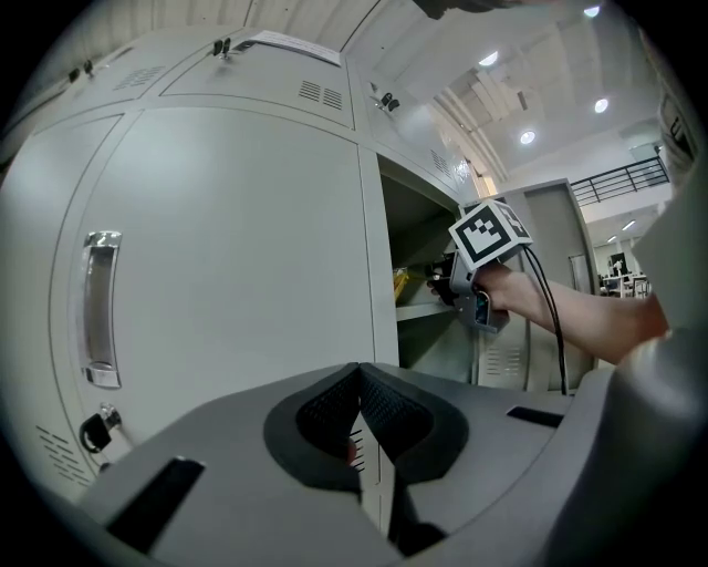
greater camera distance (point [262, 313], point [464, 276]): Point [464, 276].
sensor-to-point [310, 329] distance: 117mm.
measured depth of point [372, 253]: 158mm.
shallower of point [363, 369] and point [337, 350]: Point [363, 369].
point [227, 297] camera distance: 91mm.
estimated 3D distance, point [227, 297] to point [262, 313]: 25mm.
